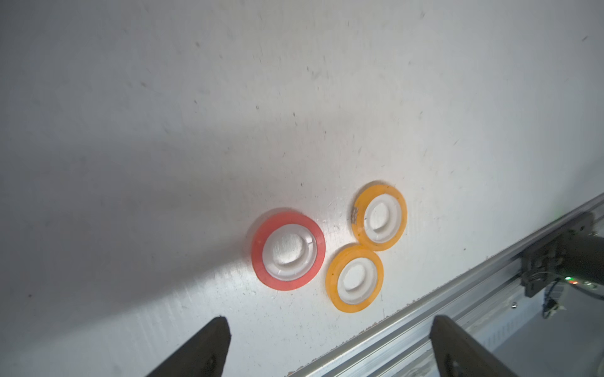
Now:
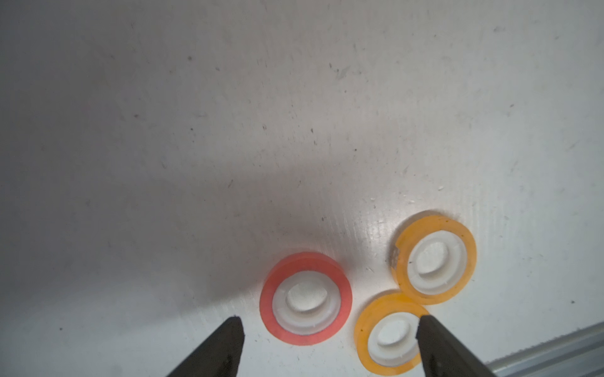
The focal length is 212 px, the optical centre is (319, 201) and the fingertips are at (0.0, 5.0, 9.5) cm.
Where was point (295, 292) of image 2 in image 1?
[280, 245]
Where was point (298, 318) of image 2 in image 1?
[282, 268]
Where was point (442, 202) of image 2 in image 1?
[383, 175]
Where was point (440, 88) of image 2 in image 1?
[379, 95]
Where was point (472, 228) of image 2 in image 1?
[403, 194]
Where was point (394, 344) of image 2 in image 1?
[356, 288]
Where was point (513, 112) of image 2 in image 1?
[423, 117]
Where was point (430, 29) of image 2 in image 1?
[372, 55]
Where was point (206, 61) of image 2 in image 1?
[211, 48]
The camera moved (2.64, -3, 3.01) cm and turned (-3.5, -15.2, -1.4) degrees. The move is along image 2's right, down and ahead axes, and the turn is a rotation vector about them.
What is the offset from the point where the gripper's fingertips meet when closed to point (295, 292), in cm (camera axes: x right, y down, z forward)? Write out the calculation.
Same point in image 1: (280, 245)
Lens distortion: small
Without the rotation = (280, 245) rotated by (3.5, 15.2, 1.4) degrees = (336, 231)
Disparity in y = 231 - 292 = -61 px
Pixels from centre = 231 - 201 = 30 px
Depth = (focal length * move down - pixels from centre * move ahead) / disparity = (212 * (-3) - 30 * 3.01) / (-61) = (-636 - 90.3) / (-61) = -726.3 / (-61) = 11.9 cm
Right of the camera ~ -1.3 cm
Down from the camera ~ 4.8 cm
Offset = (right, down, depth) - fingertips = (-1.3, 4.8, 11.9) - (0.0, 5.0, 9.5) = (-1.3, -0.2, 2.4) cm
Between the fingers? no
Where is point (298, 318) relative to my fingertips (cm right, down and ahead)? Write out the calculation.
Same point in image 1: (282, 268)
Lens distortion: small
Without the rotation = (282, 268) rotated by (3.5, 15.2, 1.4) degrees = (337, 253)
Disparity in y = 253 - 318 = -65 px
Pixels from centre = 253 - 201 = 52 px
Depth = (focal length * move down - pixels from centre * move ahead) / disparity = (212 * (-3) - 52 * 3.01) / (-65) = (-636 - 156.52) / (-65) = -792.52 / (-65) = 12.2 cm
Right of the camera ~ -1.2 cm
Down from the camera ~ 6.3 cm
Offset = (right, down, depth) - fingertips = (-1.2, 6.3, 12.2) - (0.0, 5.0, 9.5) = (-1.2, 1.3, 2.7) cm
Between the fingers? no
